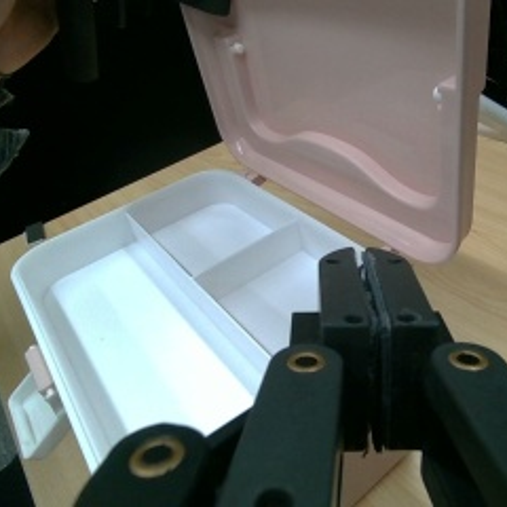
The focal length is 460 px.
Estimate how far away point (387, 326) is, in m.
0.080
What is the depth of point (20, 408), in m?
0.234
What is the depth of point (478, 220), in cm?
47.1
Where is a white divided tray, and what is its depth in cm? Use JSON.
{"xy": [163, 292], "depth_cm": 28.5}
